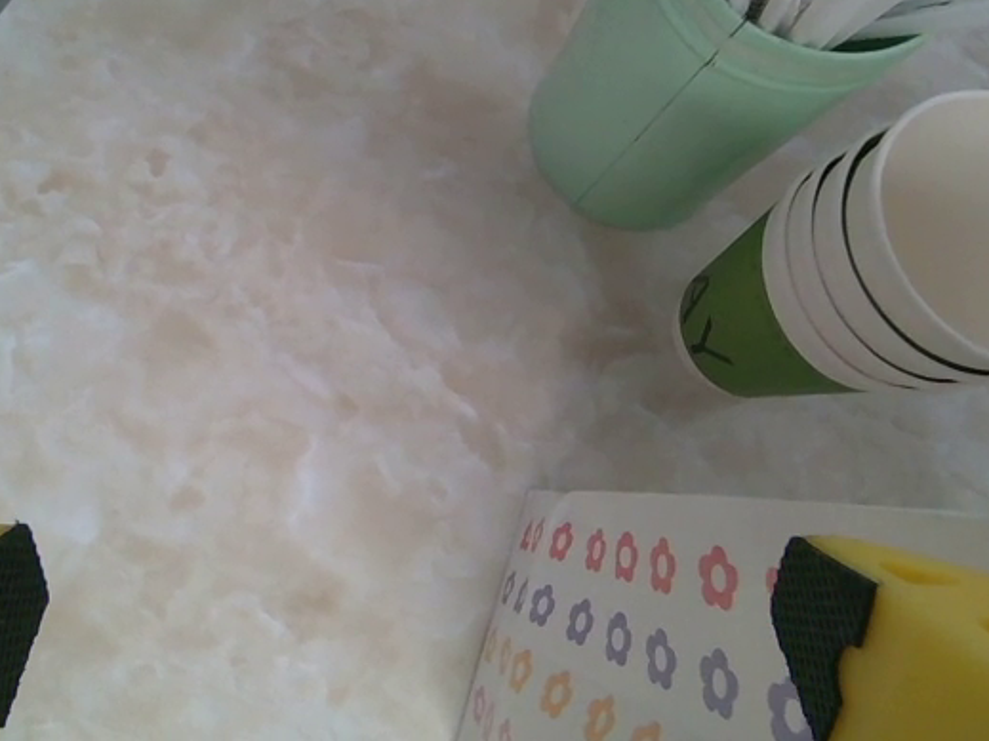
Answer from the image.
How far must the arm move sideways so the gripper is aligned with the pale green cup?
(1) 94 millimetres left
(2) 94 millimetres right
2
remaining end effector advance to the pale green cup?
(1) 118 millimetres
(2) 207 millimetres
2
